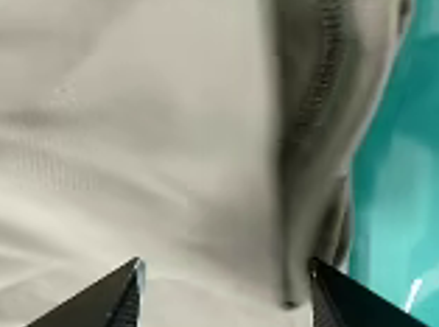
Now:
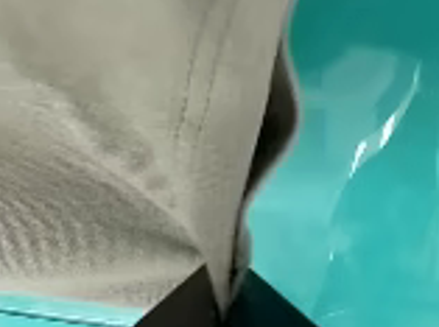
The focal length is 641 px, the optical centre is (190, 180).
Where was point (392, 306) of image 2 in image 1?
out of view
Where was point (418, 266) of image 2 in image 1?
out of view
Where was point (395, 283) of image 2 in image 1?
out of view
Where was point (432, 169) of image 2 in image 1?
out of view
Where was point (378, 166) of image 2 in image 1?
out of view
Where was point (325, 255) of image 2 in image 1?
out of view
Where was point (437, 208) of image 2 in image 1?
out of view
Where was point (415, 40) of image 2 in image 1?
out of view
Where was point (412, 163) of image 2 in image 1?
out of view
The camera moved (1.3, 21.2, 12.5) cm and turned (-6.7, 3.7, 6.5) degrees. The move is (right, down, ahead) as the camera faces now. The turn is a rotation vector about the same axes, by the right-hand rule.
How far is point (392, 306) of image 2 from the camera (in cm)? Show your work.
In image 1: out of view, so can't triangulate
Depth ≈ 27.8 cm
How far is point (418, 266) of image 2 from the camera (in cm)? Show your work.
In image 1: out of view, so can't triangulate
Depth ≈ 26.5 cm
